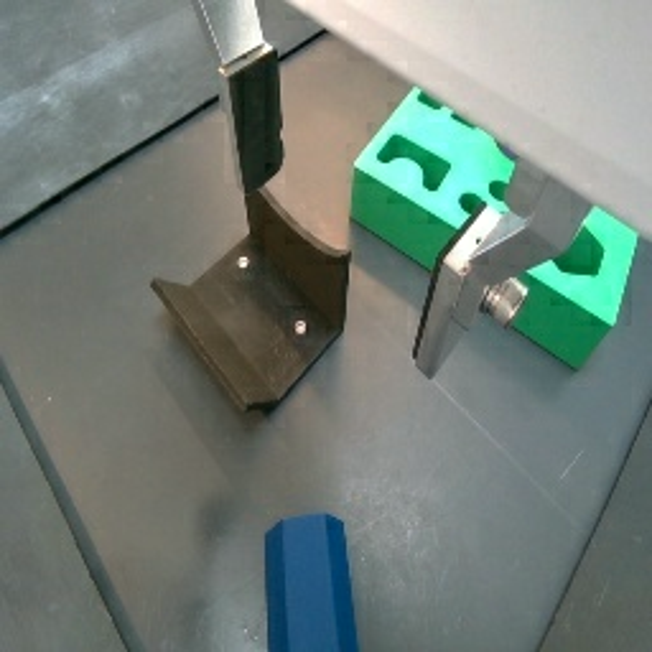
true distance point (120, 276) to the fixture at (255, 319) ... 13.7 cm.
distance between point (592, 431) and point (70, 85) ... 54.4 cm.
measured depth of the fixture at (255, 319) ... 34.0 cm.
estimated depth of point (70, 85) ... 41.0 cm.
